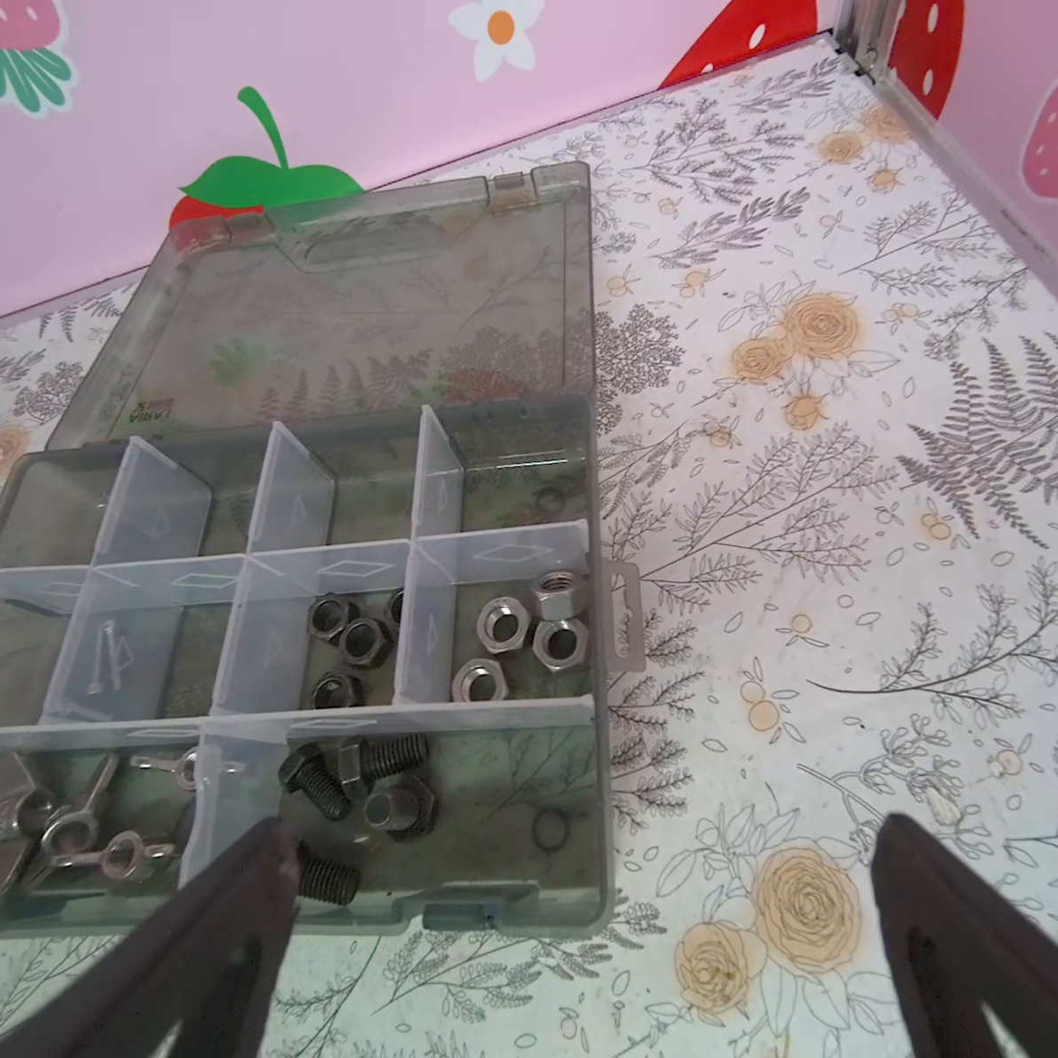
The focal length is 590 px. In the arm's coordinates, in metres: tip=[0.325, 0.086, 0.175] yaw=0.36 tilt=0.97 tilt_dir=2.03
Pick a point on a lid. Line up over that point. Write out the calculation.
Lid: at (414, 295)
Going straight down, the gripper lands at: (644, 862)
Offset right in the image: about -0.135 m
Offset up in the image: about 0.300 m
Image right, in the arm's axes = (cos(yaw), sin(yaw)) = (cos(0.36), sin(0.36)) = (0.936, 0.352)
Image up, in the arm's axes = (-sin(yaw), cos(yaw)) = (-0.352, 0.936)
Move = offset right * image right + offset up * image up = -0.135 * (0.936, 0.352) + 0.300 * (-0.352, 0.936) = (-0.232, 0.233) m
Target = tip + move = (0.325, 0.086) + (-0.232, 0.233) = (0.093, 0.319) m
Distance to move = sqrt((-0.232)^2 + 0.233^2) = 0.329 m
Lined up to begin with (within 0.02 m)? 0.329 >= 0.02, so no
